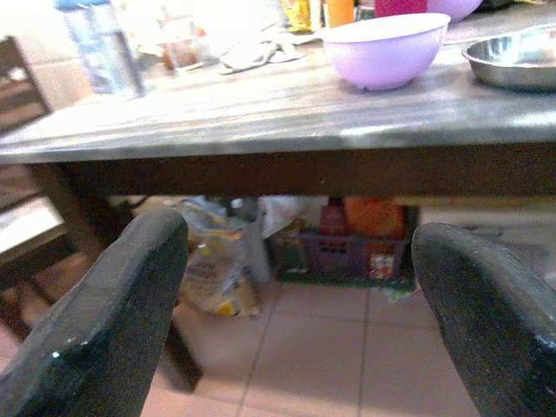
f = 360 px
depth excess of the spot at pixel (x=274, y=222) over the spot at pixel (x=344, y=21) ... 0.325 m.
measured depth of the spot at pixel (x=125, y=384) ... 0.064 m.
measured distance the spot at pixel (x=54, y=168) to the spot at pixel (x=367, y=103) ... 0.461 m.
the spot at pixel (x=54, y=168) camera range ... 0.520 m.
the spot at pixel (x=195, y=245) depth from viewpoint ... 1.019 m.
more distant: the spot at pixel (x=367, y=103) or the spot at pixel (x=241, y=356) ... The spot at pixel (x=241, y=356).
